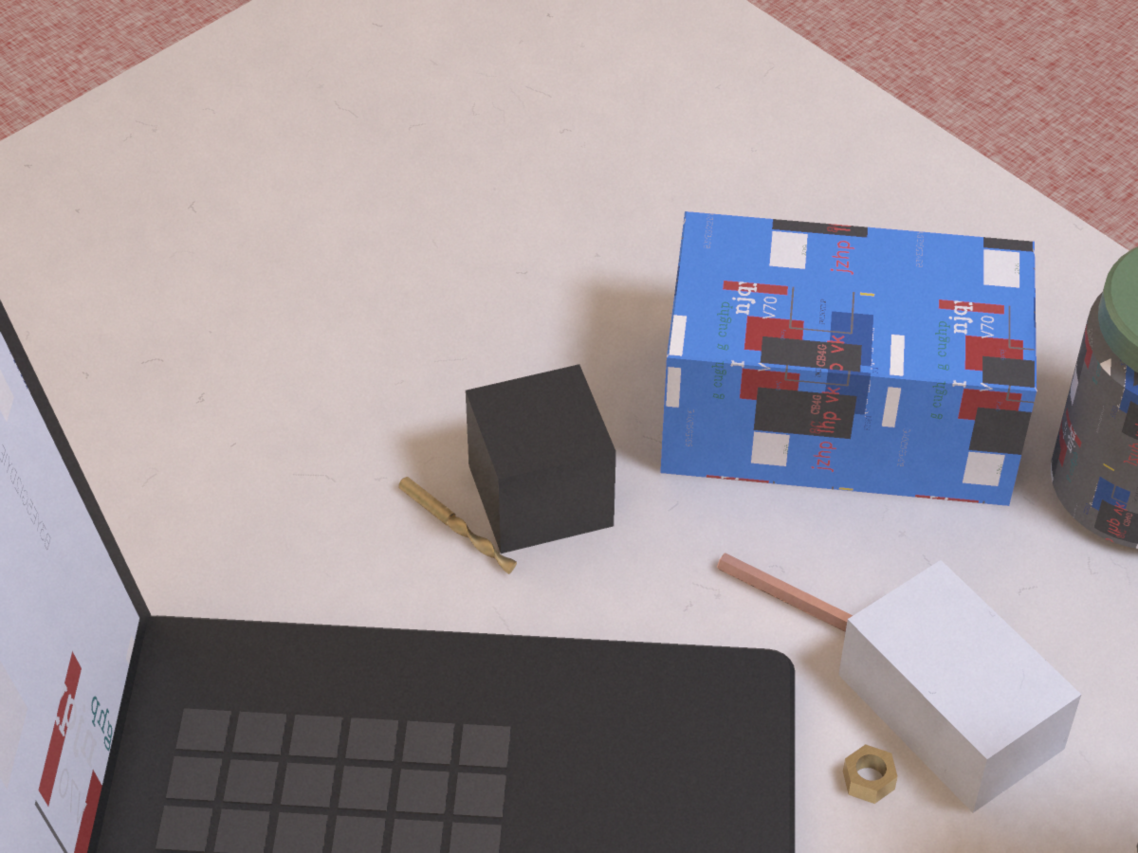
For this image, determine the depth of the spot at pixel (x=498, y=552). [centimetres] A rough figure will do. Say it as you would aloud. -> eighty-five centimetres
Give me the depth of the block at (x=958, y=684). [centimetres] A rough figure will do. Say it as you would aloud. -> seventy-seven centimetres
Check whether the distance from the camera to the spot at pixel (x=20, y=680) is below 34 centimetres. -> no
